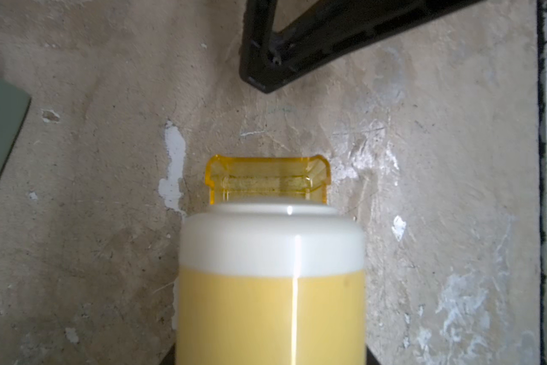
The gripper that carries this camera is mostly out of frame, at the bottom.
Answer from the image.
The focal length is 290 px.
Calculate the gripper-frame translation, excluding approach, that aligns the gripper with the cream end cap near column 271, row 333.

Adjust 0.0 centimeters left and 3.4 centimeters up.

